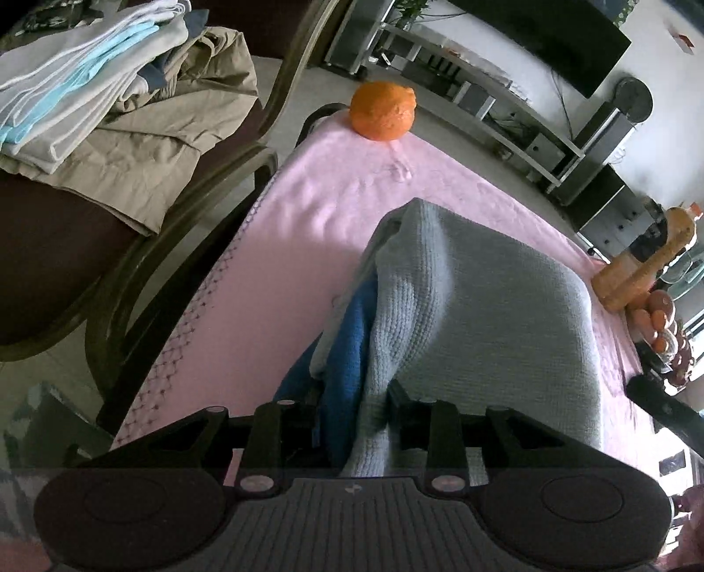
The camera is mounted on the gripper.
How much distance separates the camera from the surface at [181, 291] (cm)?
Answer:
20.5 centimeters
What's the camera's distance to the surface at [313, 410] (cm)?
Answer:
10.0 centimeters
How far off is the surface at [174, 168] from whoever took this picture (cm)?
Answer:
18.6 centimeters
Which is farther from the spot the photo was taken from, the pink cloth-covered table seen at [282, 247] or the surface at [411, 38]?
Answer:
the surface at [411, 38]
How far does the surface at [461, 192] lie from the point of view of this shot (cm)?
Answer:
46.0 centimeters
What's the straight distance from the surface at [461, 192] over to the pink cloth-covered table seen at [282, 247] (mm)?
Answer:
329 millimeters
